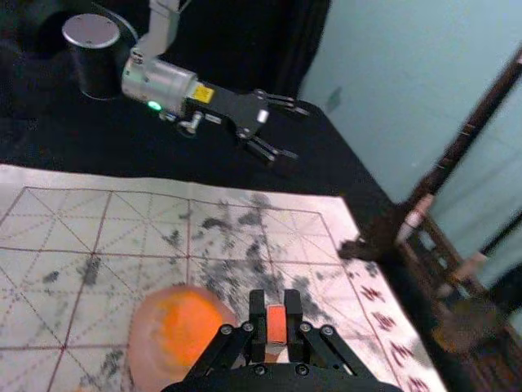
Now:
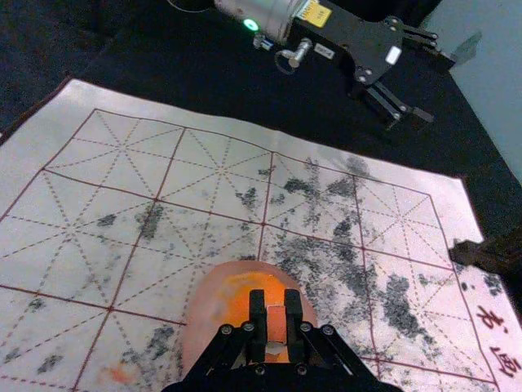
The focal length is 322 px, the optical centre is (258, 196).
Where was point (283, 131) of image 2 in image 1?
[195, 182]
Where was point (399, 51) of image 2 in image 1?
[266, 112]
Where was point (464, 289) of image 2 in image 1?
[351, 276]
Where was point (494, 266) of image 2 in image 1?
[370, 256]
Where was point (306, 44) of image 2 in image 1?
[198, 115]
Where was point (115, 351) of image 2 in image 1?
[73, 378]
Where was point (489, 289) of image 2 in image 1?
[369, 273]
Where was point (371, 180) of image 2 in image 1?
[272, 209]
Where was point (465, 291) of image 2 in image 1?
[351, 278]
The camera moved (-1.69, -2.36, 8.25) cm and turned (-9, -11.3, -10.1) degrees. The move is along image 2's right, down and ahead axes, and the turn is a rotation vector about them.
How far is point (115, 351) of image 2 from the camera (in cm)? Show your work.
Same point in image 1: (73, 378)
Lens distortion: small
With the camera's turn undone = (73, 378) rotated by (9, 11.3, 10.1) degrees = (138, 280)
Shift in y = 280 - 351 = -71 px
Pixels from centre = 280 - 196 = 84 px
Depth = (focal length * move down - pixels from centre * move ahead) / shift = (322 * (-2.36) - 84 * 8.25) / (-71) = (-759.92 - 693) / (-71) = -1452.92 / (-71) = 20.5 cm
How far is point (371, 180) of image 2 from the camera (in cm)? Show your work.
Same point in image 1: (272, 209)
Lens distortion: small
With the camera's turn undone = (272, 209) rotated by (9, 11.3, 10.1) degrees = (339, 166)
Shift in x = 339 - 371 = -32 px
Pixels from centre = 339 - 258 = 81 px
Depth = (focal length * move right - pixels from centre * move ahead) / shift = (322 * (-1.69) - 81 * 8.25) / (-32) = (-544.18 - 668.25) / (-32) = -1212.43 / (-32) = 37.9 cm
